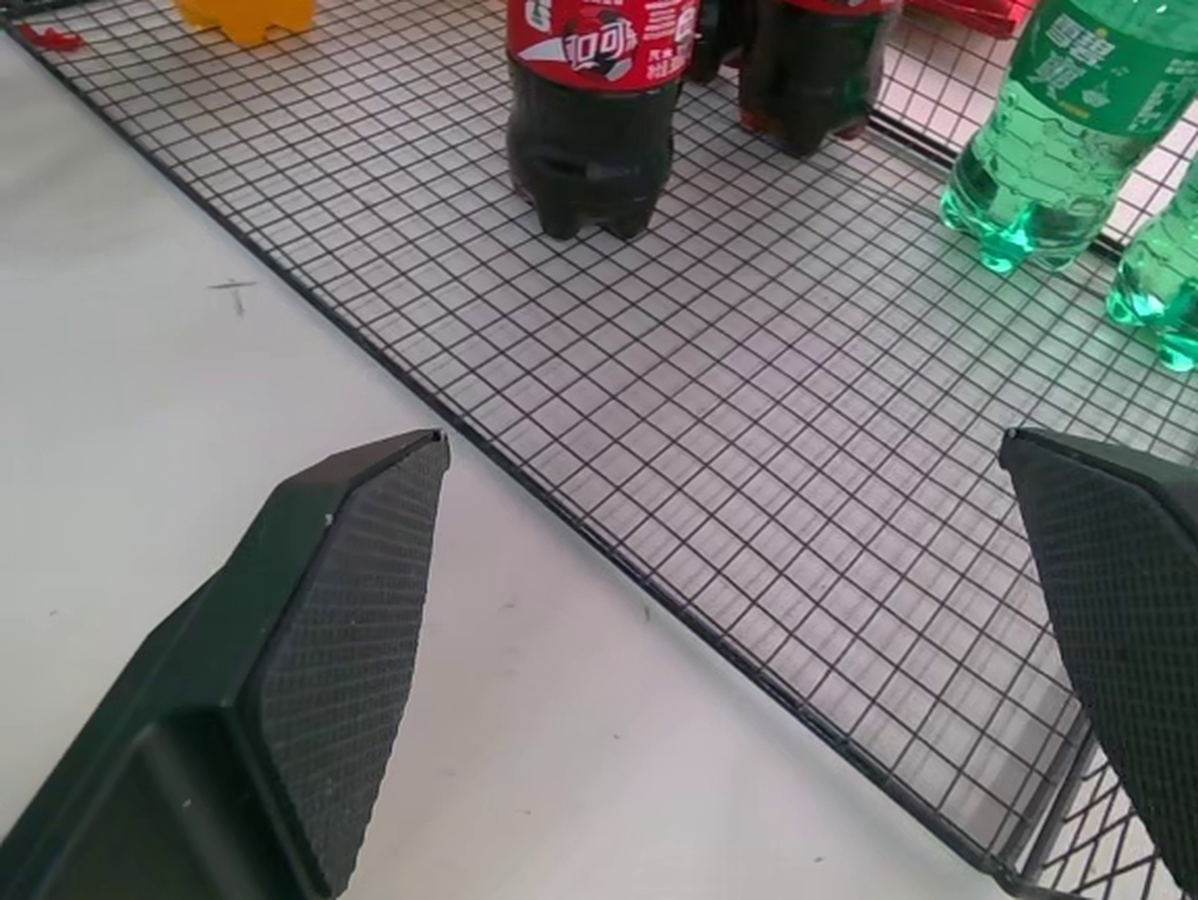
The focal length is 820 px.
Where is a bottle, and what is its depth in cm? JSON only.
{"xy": [1145, 5], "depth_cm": 25.2}
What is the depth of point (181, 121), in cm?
32.2
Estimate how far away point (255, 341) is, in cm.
25.6
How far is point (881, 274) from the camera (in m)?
0.325
